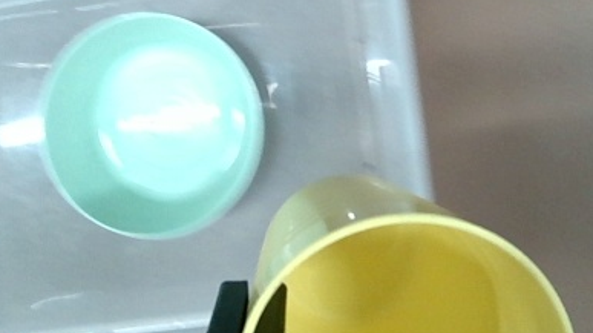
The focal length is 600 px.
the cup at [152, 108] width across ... 13.1 cm.
